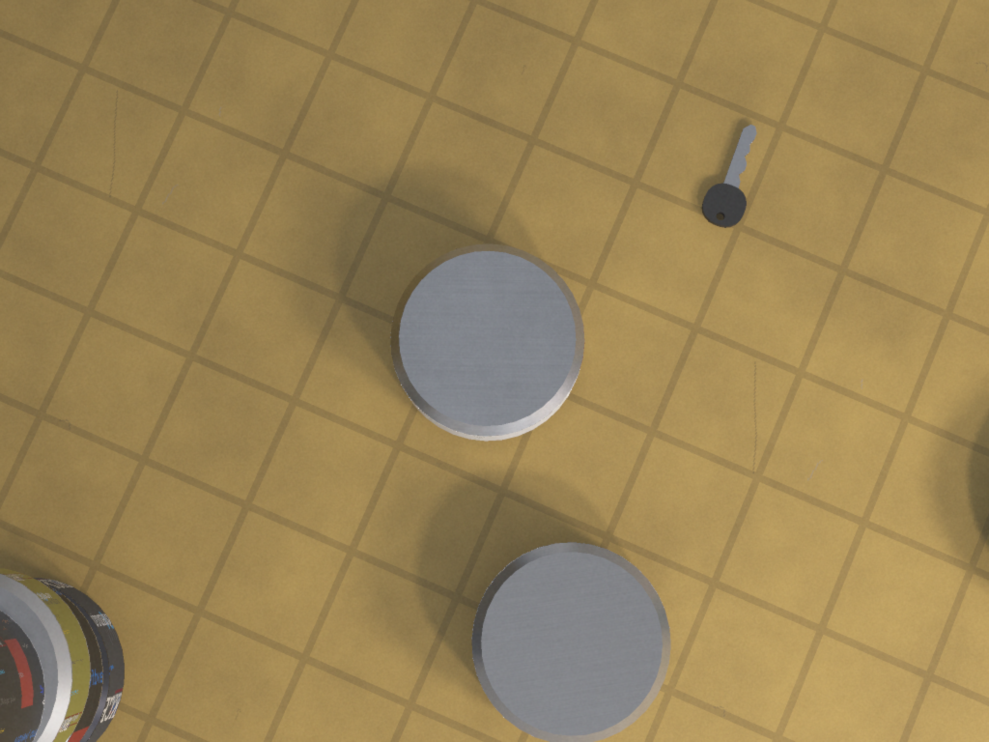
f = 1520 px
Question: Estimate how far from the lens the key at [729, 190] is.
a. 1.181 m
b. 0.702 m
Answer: b

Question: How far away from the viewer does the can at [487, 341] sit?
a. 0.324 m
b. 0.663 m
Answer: b

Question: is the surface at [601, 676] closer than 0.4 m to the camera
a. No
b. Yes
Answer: a

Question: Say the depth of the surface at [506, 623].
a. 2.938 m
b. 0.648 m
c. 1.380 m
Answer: b

